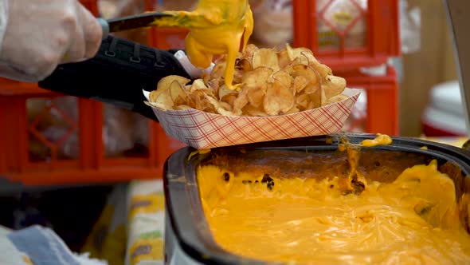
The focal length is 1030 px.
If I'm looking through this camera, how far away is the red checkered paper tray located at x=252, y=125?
1015 mm
